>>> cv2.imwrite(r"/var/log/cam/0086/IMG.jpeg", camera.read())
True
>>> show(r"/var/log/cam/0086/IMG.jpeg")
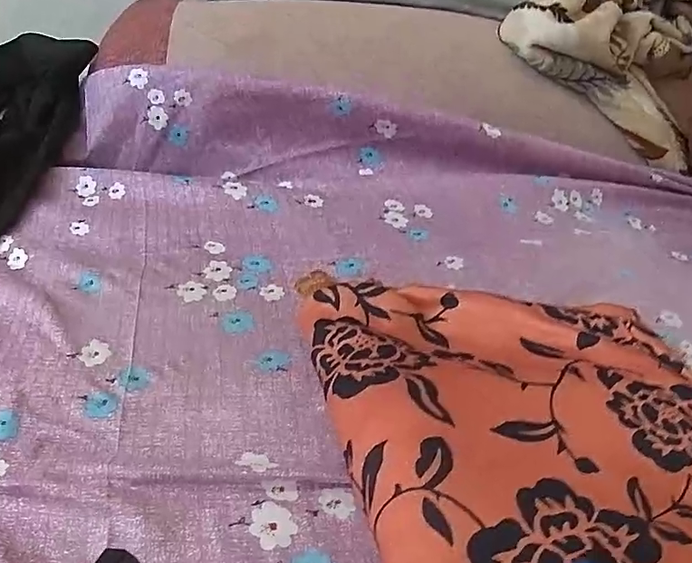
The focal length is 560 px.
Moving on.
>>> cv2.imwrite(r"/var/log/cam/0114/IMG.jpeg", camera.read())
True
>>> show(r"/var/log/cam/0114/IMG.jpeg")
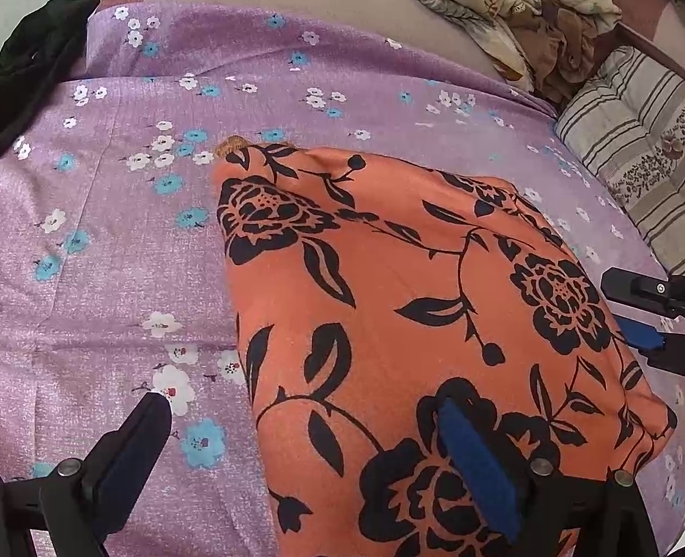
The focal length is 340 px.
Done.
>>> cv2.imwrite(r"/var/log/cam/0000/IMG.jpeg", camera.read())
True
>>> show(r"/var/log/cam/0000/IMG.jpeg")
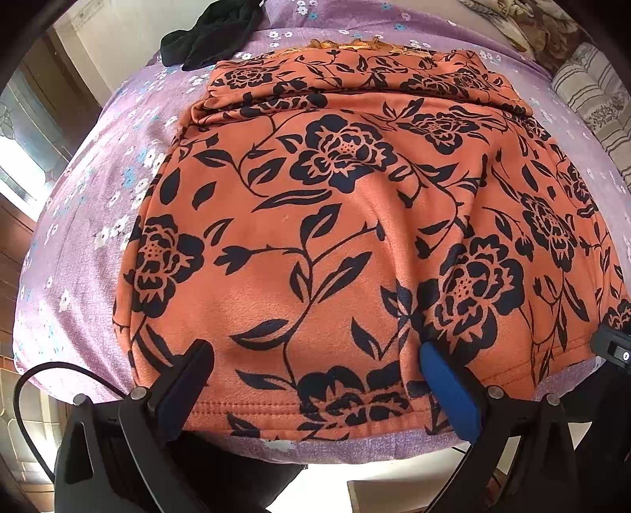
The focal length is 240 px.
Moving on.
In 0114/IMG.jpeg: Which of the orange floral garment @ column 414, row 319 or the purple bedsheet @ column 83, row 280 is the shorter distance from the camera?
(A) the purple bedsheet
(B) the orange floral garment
(B) the orange floral garment
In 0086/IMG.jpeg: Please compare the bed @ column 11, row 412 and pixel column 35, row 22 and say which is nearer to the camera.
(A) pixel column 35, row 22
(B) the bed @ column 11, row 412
(B) the bed @ column 11, row 412
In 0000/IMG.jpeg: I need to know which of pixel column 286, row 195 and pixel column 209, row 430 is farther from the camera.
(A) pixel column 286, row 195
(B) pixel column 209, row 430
(A) pixel column 286, row 195
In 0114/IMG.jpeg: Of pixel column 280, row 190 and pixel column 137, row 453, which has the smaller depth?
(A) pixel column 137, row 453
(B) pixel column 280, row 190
(A) pixel column 137, row 453
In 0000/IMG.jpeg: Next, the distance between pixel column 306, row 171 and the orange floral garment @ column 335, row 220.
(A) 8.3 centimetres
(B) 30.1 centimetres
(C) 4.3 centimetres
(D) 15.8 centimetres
(C) 4.3 centimetres
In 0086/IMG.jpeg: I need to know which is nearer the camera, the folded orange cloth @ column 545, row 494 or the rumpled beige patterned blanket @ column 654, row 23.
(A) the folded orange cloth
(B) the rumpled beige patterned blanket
(A) the folded orange cloth
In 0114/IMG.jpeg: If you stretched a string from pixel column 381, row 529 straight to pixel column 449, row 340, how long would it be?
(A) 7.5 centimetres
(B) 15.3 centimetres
(A) 7.5 centimetres
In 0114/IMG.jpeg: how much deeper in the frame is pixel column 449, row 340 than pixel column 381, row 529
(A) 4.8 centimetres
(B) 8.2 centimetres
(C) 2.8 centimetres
(A) 4.8 centimetres
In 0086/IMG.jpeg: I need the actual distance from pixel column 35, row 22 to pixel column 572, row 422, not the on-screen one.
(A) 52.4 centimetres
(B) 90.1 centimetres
(B) 90.1 centimetres
